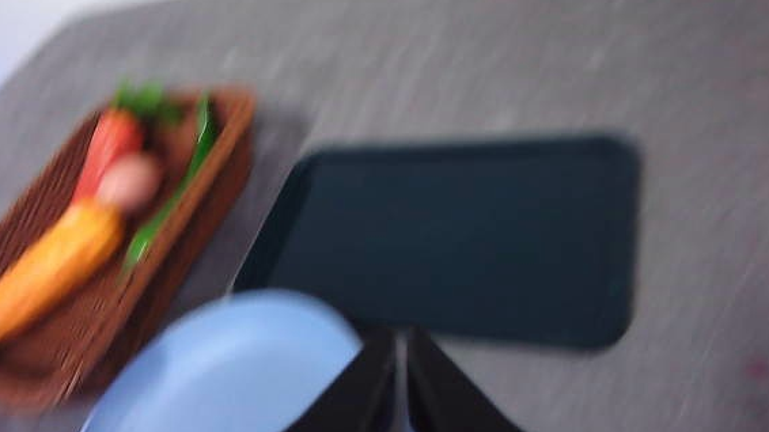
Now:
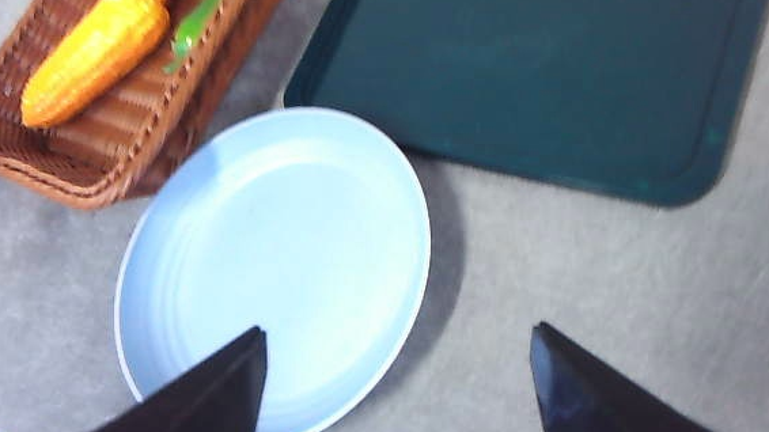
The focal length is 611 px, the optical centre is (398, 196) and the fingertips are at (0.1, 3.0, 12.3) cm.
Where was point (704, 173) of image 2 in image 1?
[613, 321]
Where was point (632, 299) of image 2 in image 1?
out of view
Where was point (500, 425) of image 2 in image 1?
out of view
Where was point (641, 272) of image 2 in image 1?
[577, 417]
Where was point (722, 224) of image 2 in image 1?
[641, 362]
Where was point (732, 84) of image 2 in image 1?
[621, 244]
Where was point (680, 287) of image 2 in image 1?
[614, 426]
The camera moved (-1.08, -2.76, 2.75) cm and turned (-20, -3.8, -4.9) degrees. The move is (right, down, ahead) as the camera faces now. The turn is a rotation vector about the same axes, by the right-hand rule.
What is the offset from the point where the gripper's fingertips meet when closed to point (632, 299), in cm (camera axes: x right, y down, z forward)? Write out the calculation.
Match in image 1: out of view, so can't triangulate
Depth ≈ 28.9 cm
Right of the camera = (x - centre x) · depth / focal length = (632 - 398) · 28.9 / 611 = 11.1 cm
Down from the camera = (y - centre y) · depth / focal length = (299 - 196) · 28.9 / 611 = 4.9 cm
Offset = (right, down, depth) - fingertips = (11.1, 4.9, 28.9) - (0.1, 3.0, 12.3) = (11.0, 1.9, 16.6) cm
Between the fingers? no
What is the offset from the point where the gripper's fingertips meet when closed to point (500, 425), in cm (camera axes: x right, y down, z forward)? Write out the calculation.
Match in image 1: out of view, so can't triangulate
Depth ≈ 28.8 cm
Right of the camera = (x - centre x) · depth / focal length = (500 - 398) · 28.8 / 611 = 4.8 cm
Down from the camera = (y - centre y) · depth / focal length = (425 - 196) · 28.8 / 611 = 10.8 cm
Offset = (right, down, depth) - fingertips = (4.8, 10.8, 28.8) - (0.1, 3.0, 12.3) = (4.7, 7.8, 16.5) cm
Between the fingers? no
